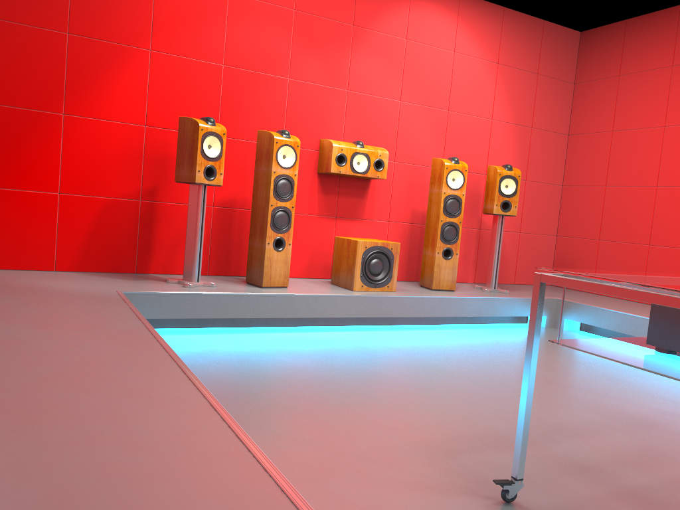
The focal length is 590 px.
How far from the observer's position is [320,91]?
4.52 metres

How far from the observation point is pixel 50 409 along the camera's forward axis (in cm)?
145

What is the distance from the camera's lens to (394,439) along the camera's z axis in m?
2.12

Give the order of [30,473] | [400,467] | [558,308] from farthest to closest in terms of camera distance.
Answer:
[558,308], [400,467], [30,473]

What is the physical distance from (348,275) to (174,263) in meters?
1.23

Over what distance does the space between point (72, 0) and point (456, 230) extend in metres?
3.08

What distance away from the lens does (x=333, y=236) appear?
4.71 metres

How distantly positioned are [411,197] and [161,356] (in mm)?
3352

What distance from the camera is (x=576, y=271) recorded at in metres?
1.62

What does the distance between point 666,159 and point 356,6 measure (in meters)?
2.85

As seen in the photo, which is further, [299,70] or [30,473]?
[299,70]

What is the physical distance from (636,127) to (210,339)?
13.5 ft

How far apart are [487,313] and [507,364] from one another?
43.8 inches

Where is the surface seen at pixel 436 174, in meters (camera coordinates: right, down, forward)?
(0.76, -0.63, 4.64)

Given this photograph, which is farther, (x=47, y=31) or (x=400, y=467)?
(x=47, y=31)

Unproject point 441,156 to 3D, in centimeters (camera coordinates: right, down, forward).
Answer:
(89, -86, 512)

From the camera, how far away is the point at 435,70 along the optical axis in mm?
4999

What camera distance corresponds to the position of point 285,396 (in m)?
2.48

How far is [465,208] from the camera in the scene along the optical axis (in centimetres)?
530

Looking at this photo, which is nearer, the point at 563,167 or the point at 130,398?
the point at 130,398

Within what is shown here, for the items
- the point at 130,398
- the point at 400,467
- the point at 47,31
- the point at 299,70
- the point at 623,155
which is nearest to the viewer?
the point at 130,398

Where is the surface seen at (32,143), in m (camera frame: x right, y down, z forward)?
(-1.91, -0.69, 3.65)

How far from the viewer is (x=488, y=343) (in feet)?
13.1
